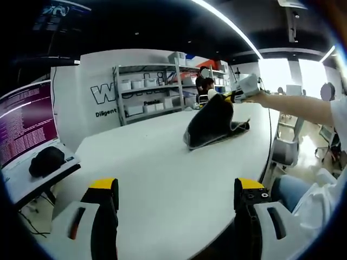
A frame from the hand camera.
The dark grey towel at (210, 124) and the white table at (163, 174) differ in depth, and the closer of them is the white table.
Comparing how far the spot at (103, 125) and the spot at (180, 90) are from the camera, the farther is the spot at (180, 90).
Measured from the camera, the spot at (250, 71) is 4.55m away.
